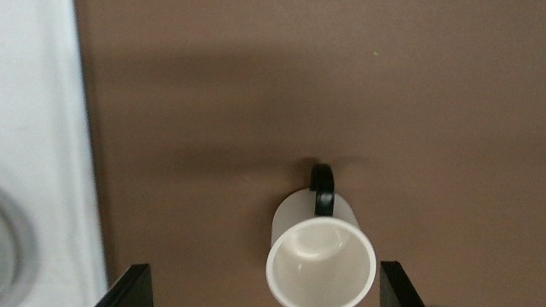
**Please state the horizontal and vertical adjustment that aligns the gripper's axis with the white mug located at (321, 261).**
The gripper should go 5 cm right and 11 cm down.

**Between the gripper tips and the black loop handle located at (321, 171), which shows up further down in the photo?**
In the photo, the gripper tips appear further down.

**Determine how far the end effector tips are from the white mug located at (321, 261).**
I estimate 27 cm.

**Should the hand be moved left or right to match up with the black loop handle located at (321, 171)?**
Right, I think.

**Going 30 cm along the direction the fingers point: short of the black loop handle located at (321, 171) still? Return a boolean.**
False

